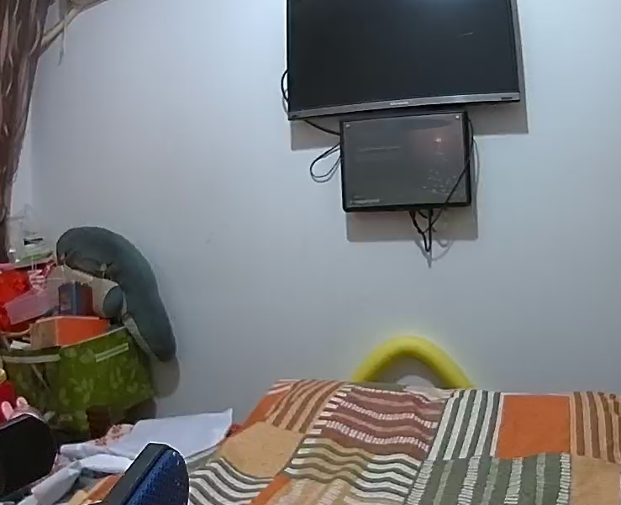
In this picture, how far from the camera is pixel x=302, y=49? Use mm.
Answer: ~1608 mm
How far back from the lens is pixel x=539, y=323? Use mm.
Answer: ~1475 mm
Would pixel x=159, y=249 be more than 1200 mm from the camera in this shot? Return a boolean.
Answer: True
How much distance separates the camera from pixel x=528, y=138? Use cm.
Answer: ~145.2 cm
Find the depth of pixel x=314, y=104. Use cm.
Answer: ~160.2 cm
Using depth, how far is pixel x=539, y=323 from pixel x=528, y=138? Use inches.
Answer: ~22.6 in
